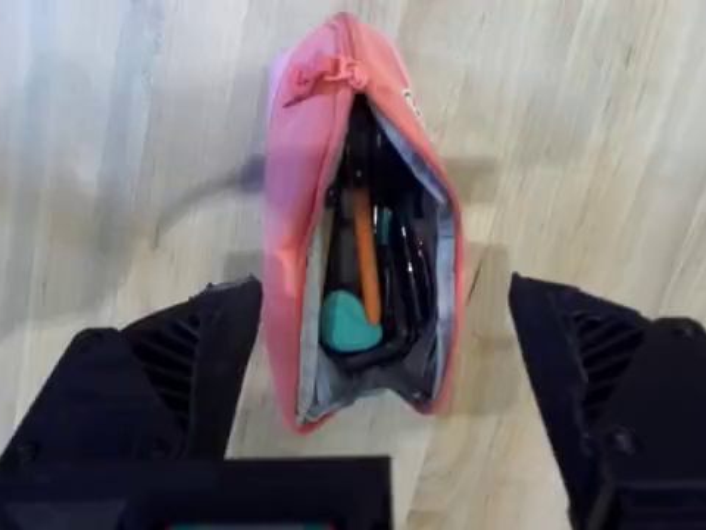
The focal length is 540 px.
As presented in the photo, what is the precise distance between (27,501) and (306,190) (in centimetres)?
18.2

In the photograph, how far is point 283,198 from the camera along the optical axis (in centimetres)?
27.7

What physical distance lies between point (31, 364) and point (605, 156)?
0.41 metres

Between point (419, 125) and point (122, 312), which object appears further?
point (122, 312)

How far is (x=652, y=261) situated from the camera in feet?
1.21

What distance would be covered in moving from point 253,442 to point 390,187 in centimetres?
20.7

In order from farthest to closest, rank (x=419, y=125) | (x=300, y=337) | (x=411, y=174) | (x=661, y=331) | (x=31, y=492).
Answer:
1. (x=411, y=174)
2. (x=300, y=337)
3. (x=419, y=125)
4. (x=661, y=331)
5. (x=31, y=492)

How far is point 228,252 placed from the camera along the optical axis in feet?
1.17

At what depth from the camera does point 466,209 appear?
354mm

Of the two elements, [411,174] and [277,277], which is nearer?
[277,277]

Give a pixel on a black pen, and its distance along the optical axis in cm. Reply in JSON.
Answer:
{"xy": [408, 265], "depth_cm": 32.9}

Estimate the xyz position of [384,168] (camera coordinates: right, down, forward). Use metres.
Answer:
(0.019, -0.056, 0.313)

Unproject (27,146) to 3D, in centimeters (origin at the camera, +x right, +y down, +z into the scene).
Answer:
(-19.7, -7.2, 33.6)

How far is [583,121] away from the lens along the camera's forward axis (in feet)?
1.13

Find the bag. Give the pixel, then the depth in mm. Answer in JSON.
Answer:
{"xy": [299, 221], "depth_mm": 267}

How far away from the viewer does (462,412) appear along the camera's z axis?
388 mm

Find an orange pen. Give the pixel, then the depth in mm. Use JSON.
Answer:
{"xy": [365, 252], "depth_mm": 317}

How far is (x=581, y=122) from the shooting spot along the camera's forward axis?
1.127 feet

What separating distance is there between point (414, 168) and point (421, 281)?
9.9 cm

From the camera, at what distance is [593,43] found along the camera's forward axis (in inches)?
13.08
